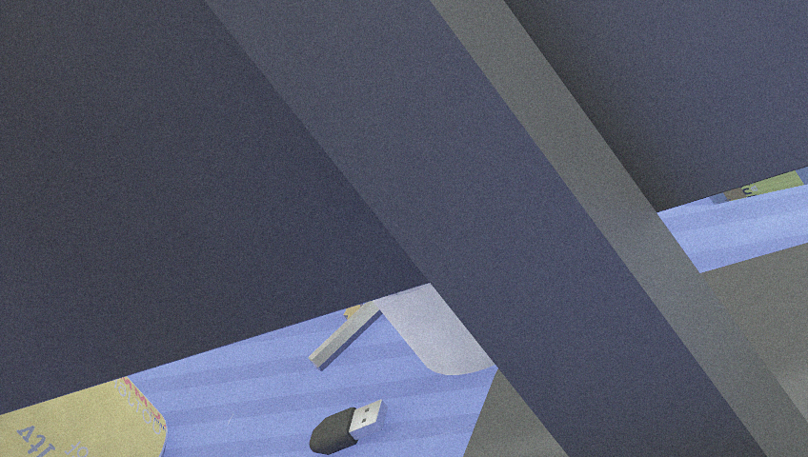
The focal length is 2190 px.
Operator: Can you tell how far the point at <270, 346> is from the camera?
Robot: 87.3 cm.
Operator: Taking depth into account, what's the distance between the plug at <348, 427> and the point at <686, 238>?
Robot: 13.7 cm.
Operator: What's the camera depth reading for the plug at <348, 427>?
Robot: 77.5 cm.
